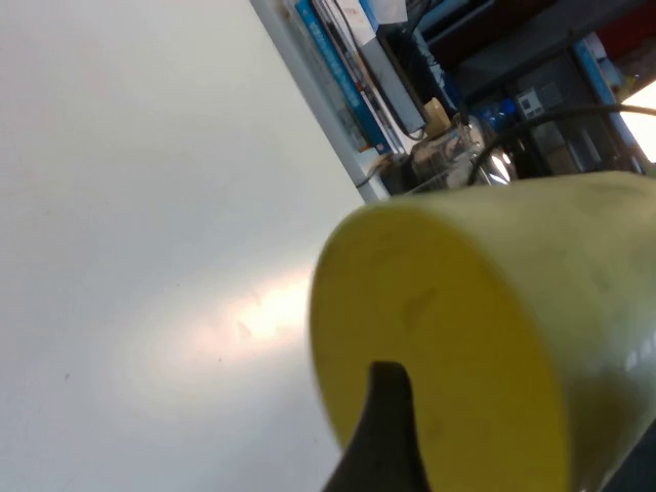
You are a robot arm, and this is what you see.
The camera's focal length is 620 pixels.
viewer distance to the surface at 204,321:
51.1 centimeters
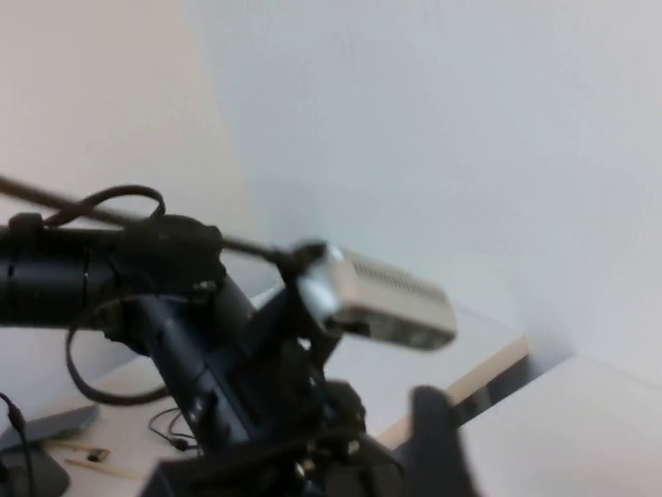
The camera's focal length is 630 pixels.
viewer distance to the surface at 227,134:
135.7 centimeters
